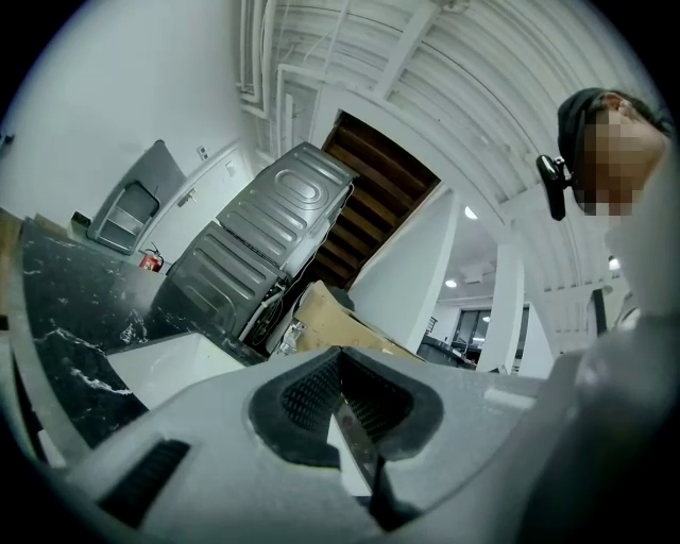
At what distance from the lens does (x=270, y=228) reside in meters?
0.802

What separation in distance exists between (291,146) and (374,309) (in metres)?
2.300

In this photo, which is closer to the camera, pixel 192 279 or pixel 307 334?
pixel 307 334

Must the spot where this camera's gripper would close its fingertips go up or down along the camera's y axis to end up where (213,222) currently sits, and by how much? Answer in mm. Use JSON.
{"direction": "up", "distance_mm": 300}

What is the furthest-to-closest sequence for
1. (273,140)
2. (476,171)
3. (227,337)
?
(273,140)
(476,171)
(227,337)

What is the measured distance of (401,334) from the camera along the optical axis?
0.929 metres

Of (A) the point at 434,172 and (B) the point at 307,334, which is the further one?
(A) the point at 434,172

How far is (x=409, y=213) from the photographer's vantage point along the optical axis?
5.625 ft

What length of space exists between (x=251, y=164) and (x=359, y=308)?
3023mm

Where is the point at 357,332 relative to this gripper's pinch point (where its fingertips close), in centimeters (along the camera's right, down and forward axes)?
(5.3, 17.2, 42.8)

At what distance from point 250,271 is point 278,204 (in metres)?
0.403

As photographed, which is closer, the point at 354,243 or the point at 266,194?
the point at 266,194

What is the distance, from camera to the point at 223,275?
693mm

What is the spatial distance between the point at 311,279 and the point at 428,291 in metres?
1.998

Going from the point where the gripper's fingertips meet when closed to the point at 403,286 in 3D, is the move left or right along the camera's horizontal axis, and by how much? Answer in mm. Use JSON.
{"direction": "right", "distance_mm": 512}

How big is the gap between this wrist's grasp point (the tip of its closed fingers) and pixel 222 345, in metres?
0.438

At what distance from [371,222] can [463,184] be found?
1140 mm

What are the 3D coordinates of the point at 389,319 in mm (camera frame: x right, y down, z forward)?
(373, 390, 1154)

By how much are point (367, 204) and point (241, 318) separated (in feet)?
5.510

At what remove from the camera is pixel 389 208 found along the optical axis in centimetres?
184.5

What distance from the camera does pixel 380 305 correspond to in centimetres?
141.8

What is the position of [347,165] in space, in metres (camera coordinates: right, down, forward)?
(0.088, -1.145, 1.607)

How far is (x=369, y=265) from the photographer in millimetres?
2590

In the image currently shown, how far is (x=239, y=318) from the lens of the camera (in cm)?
68.0

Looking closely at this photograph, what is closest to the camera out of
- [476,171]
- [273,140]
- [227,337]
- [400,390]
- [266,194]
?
[400,390]

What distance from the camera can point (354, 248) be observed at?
85.93 inches

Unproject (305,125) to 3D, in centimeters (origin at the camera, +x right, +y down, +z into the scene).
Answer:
(-42.6, -175.3, 157.0)
